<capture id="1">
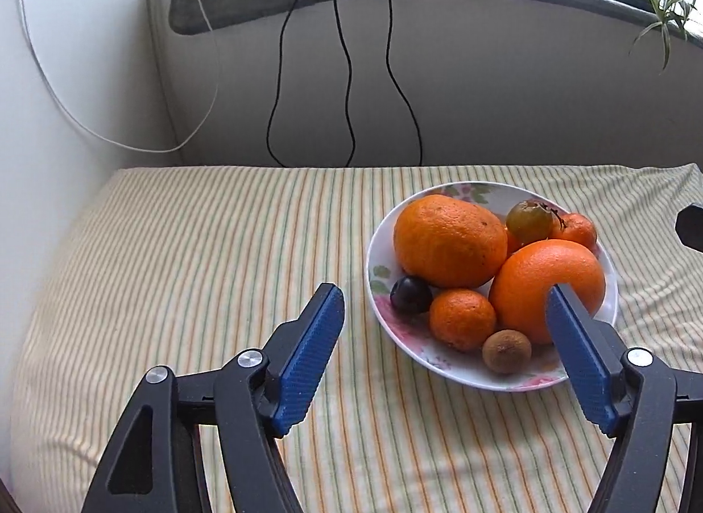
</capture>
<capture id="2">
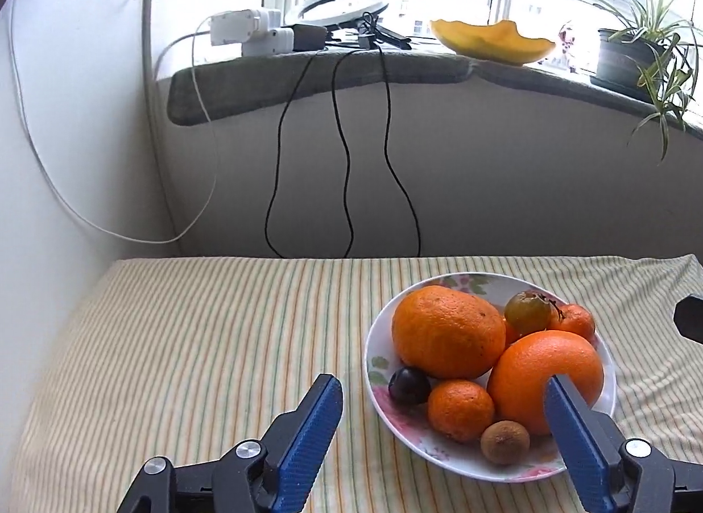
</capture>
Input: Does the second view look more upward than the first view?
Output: yes
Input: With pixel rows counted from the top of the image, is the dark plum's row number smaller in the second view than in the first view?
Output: no
